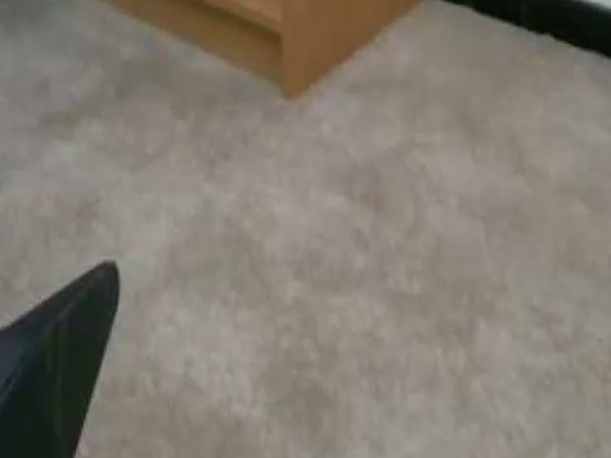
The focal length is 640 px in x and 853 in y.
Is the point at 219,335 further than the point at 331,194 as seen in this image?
No

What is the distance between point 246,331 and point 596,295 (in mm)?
282

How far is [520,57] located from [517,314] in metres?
0.372

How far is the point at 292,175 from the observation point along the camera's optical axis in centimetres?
60.5

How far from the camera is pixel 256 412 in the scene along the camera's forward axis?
42.8cm

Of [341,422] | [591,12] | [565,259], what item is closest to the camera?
[341,422]

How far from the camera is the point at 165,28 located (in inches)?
31.30

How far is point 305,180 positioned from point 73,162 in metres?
0.220

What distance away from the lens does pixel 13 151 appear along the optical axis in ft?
2.020

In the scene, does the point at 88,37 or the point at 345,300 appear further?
the point at 88,37

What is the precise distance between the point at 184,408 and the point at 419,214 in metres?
0.253

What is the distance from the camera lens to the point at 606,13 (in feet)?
2.512

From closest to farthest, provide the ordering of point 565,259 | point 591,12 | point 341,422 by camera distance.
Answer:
point 341,422, point 565,259, point 591,12

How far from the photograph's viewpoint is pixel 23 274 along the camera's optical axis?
50.6cm

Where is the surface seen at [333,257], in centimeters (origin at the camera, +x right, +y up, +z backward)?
(2.4, -1.8, -53.0)

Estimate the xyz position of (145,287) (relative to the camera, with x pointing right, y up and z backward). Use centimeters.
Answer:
(-12.4, -3.4, -50.1)

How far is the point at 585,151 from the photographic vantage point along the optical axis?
2.119 ft

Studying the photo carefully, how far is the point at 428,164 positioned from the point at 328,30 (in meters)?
0.181

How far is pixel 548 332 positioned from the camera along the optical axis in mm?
481

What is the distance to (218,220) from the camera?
0.558 m

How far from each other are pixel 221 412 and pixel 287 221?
167 millimetres

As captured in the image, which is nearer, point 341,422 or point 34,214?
point 341,422

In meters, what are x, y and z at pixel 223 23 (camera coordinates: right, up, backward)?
(-0.096, 0.180, -0.737)
